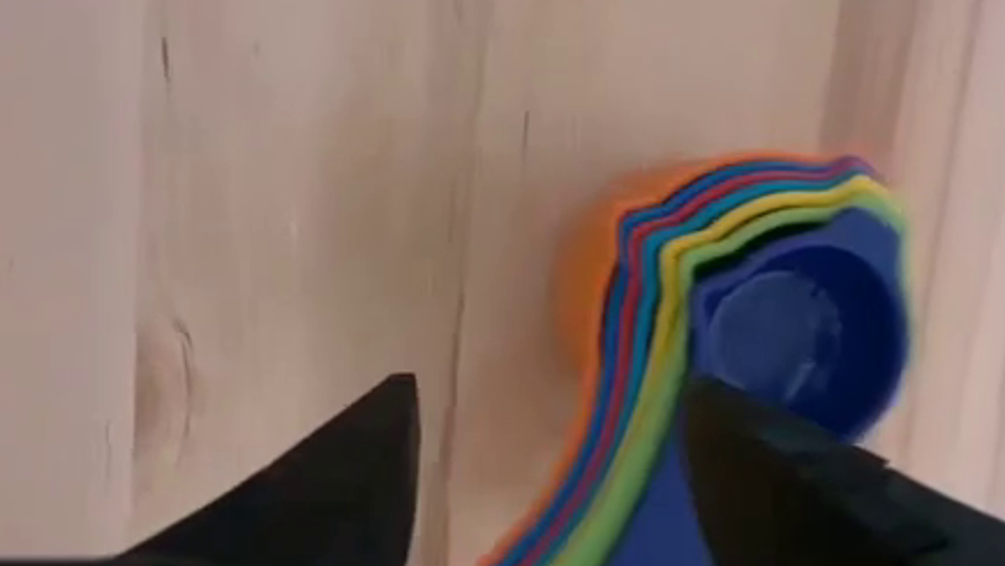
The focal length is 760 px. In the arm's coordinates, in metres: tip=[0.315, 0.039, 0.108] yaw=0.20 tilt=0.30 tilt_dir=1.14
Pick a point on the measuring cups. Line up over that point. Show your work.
Measuring cups: at (749, 352)
Going straight down, the gripper lands at: (452, 287)
Error right in the image ~ 0.063 m
Error up in the image ~ -0.009 m
Image right, in the arm's axes = (cos(yaw), sin(yaw)) = (cos(0.20), sin(0.20)) = (0.980, 0.199)
Image up, in the arm's axes = (-sin(yaw), cos(yaw)) = (-0.199, 0.980)
Move = error right * image right + error up * image up = 0.063 * (0.980, 0.199) + (-0.009) * (-0.199, 0.980) = (0.064, 0.004) m
Goal = tip + move = (0.315, 0.039) + (0.064, 0.004) = (0.379, 0.043) m
Distance to move = sqrt(0.064**2 + 0.004**2) = 0.064 m
Lined up already (within 0.02 m)? 0.064 >= 0.02, so no
